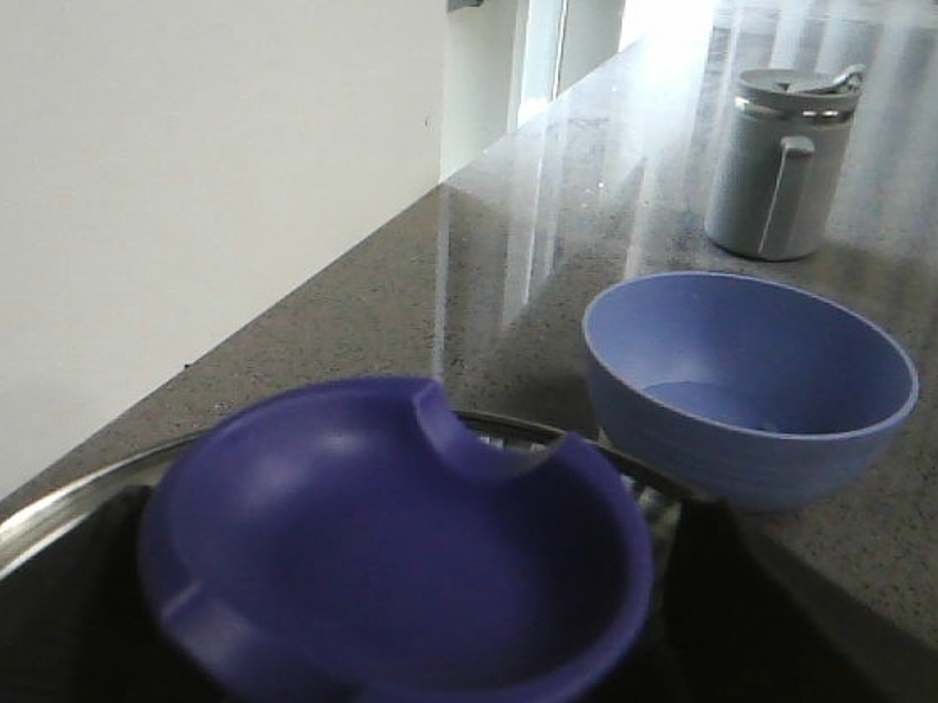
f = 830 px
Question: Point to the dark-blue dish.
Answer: (389, 557)

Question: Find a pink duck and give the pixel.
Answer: Pink duck not found.

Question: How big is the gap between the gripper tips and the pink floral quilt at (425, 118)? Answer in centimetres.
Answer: Not in frame.

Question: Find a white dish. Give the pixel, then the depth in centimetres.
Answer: Can't see any white dish.

